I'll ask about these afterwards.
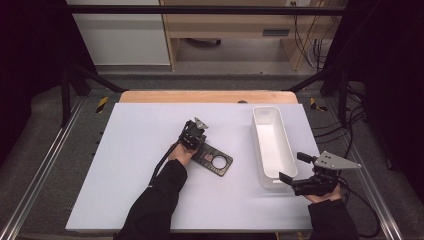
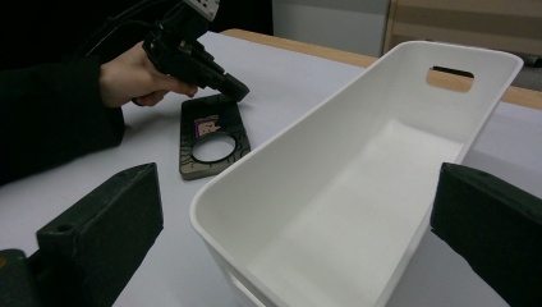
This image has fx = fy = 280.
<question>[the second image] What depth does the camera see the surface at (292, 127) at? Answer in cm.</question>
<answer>18.4</answer>
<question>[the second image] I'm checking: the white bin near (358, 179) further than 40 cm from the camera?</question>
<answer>No</answer>
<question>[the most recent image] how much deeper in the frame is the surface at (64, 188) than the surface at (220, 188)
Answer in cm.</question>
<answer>14.5</answer>
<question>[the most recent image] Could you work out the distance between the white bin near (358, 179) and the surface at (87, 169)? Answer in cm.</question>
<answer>30.3</answer>
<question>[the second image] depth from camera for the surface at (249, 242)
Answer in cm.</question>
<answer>19.8</answer>
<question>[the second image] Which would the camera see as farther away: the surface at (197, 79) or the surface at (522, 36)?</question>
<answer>surface at (522, 36)</answer>
